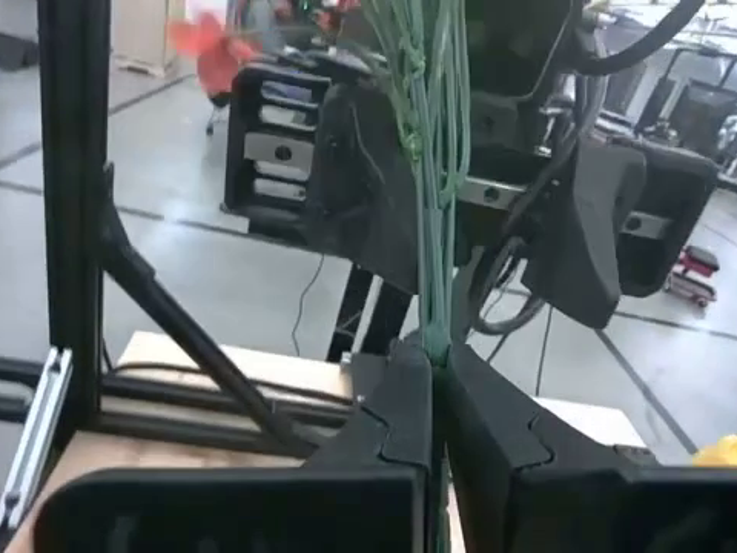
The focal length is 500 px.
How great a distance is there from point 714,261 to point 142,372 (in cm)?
448.1

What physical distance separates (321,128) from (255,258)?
2.577 meters

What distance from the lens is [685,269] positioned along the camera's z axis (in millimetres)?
3891

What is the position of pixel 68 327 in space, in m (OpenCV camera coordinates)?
(-0.276, 0.047, 0.465)

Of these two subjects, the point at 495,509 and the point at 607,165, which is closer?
the point at 495,509

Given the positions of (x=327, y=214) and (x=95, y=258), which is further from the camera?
(x=95, y=258)

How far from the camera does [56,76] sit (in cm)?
36.5

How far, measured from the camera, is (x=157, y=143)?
3.692 meters

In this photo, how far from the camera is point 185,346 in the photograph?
486mm

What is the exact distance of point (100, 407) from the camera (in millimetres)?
540

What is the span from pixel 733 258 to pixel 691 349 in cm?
222.5

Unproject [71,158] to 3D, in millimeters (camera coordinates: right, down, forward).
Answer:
(-232, -92, 394)

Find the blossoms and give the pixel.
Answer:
[217,46]

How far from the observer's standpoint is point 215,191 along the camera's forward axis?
323.8cm

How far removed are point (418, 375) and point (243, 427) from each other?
52.9 centimetres

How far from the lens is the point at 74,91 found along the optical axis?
0.372 meters

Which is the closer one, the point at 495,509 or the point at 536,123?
the point at 495,509

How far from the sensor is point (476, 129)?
0.196 m
